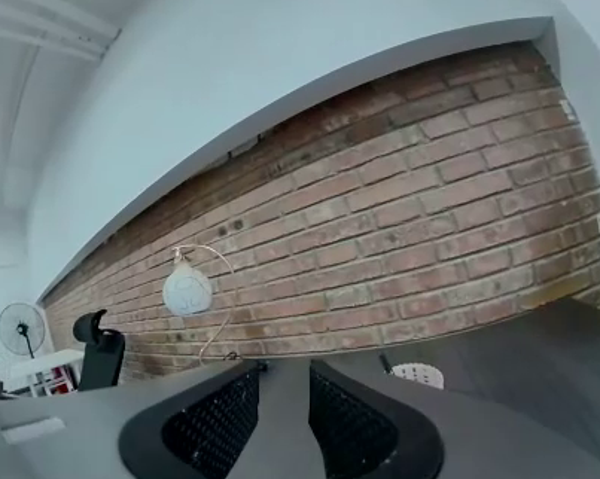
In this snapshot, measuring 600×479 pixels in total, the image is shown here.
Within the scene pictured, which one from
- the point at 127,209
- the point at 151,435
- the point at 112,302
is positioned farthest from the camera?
the point at 112,302

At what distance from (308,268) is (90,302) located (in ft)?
5.884

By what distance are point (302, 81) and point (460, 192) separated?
1.494 ft

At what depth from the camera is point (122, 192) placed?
763 mm

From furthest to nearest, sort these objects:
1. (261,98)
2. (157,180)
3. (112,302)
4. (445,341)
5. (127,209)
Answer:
(112,302) → (127,209) → (157,180) → (261,98) → (445,341)

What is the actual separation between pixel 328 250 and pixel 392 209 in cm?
19.5

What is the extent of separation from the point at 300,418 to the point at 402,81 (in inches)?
32.20

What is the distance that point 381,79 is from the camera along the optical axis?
0.534 metres

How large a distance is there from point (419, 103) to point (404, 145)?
125 mm

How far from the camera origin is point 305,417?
0.336 m

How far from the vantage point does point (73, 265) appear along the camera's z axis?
1.221 m

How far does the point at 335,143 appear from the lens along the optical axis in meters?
0.589

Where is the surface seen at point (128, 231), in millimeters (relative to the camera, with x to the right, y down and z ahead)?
(-879, -52, 972)

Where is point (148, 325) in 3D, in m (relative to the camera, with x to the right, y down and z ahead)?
(-0.753, 0.423, 0.925)

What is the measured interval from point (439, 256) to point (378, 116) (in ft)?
1.266

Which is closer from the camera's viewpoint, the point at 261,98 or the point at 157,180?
the point at 261,98

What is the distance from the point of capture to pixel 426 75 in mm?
490

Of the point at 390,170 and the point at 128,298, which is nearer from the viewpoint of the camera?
the point at 390,170

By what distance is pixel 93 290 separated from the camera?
122.1cm

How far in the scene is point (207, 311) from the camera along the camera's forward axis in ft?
2.503

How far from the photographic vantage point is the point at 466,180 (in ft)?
1.541

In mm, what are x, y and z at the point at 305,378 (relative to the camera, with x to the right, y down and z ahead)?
(18, 329, 477)

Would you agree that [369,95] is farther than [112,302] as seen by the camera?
No
